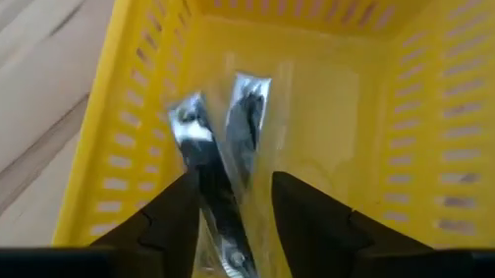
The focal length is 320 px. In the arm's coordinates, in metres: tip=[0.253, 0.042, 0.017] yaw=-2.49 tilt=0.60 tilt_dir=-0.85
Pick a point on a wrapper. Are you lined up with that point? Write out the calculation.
Wrapper: pixel (230, 257)
Going straight down, the gripper lands at: (237, 189)
Gap right in the picture ≈ -0.003 m
Gap up in the picture ≈ -0.024 m
Picture right, in the arm's axes = (cos(yaw), sin(yaw)) = (cos(-2.49), sin(-2.49)) = (-0.795, -0.606)
Picture up, in the arm's axes = (-sin(yaw), cos(yaw)) = (0.606, -0.795)
Move = gap right × picture right + gap up × picture up = -0.003 × (-0.795, -0.606) + (-0.024) × (0.606, -0.795) = (-0.012, 0.021) m
New position = tip + move = (0.253, 0.042) + (-0.012, 0.021) = (0.241, 0.063) m
Distance to move = √((-0.012)² + 0.021²) = 0.024 m
Lined up (within 0.02 m)? 0.024 ≥ 0.02, so no
